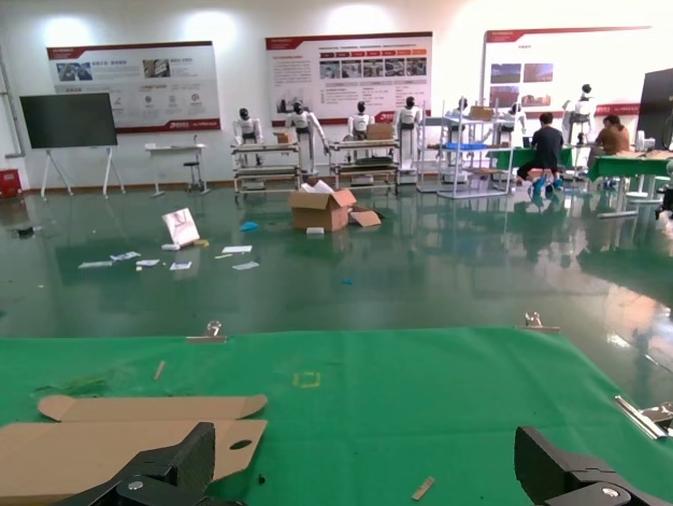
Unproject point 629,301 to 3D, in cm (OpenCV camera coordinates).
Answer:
(200.0, 33.3, 282.9)

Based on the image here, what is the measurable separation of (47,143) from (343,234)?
5.67 meters

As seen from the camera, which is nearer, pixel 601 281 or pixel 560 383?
pixel 560 383

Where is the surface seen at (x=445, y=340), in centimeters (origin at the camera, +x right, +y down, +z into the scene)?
(19.1, 15.3, 73.5)

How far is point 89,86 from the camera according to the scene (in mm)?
6848

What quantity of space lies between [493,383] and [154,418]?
1.554 ft

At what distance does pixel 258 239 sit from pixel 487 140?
14.589 feet

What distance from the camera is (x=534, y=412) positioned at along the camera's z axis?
539mm

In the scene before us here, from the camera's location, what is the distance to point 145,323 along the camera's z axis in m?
2.66

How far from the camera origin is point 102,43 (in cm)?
668.4

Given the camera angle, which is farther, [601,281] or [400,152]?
[400,152]

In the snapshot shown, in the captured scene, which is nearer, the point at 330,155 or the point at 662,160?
the point at 662,160

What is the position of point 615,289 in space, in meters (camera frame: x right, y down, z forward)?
(2.061, 0.266, 3.065)

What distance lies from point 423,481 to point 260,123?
748.1 centimetres

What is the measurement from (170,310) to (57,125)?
594.7cm

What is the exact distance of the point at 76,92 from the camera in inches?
269.99

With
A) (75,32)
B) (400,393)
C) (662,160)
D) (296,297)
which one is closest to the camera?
(400,393)

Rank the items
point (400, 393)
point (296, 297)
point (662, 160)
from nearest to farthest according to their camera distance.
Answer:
point (400, 393) < point (296, 297) < point (662, 160)

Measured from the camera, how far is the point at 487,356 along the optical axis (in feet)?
2.23

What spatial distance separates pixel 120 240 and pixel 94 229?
73.7 cm

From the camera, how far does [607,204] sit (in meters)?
5.87

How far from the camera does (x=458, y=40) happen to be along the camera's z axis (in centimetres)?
707.9

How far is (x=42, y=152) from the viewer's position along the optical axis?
713.7 centimetres
